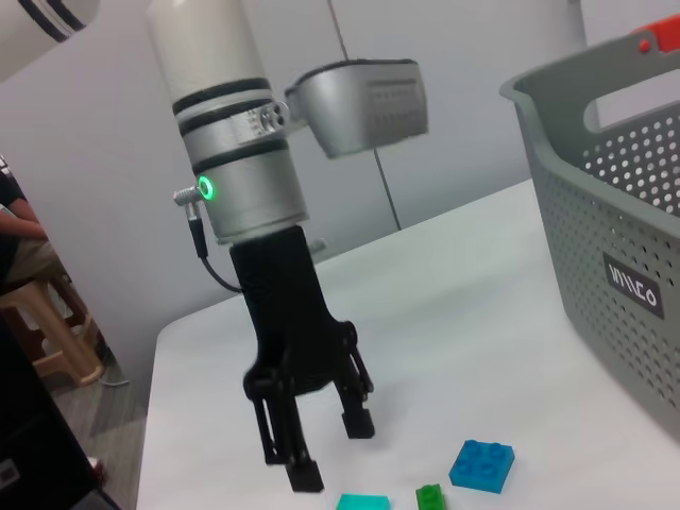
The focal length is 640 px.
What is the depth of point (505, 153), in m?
0.834
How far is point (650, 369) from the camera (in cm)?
37.1
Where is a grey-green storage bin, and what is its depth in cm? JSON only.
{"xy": [606, 284], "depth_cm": 39.0}
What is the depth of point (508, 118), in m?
0.817
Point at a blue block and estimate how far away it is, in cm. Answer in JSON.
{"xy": [482, 464], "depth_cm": 40.4}
